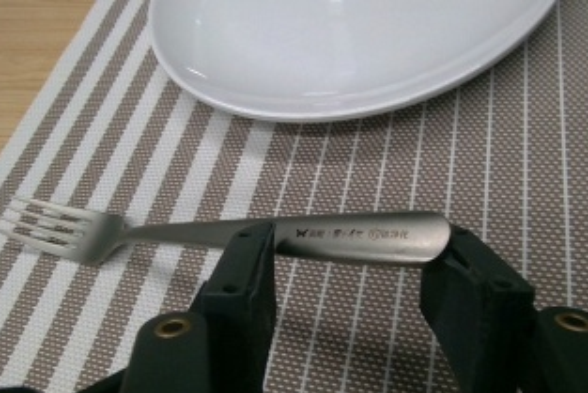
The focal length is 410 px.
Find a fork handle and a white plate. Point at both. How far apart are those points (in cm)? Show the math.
Fork handle: pixel (401, 239), depth ≈ 8.7 cm
White plate: pixel (282, 61), depth ≈ 19.7 cm
Difference in the image plane ≈ 8.9 cm
Depth difference = 19.7 - 8.7 = 11.0 cm
Distance = √(difference in the image plane² + depth difference²) = √(8.9² + 11.0²) = 14.1 cm
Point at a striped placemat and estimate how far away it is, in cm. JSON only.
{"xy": [545, 155], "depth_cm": 15.1}
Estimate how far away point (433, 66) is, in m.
0.168
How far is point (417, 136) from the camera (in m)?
0.166
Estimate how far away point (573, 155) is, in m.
0.148
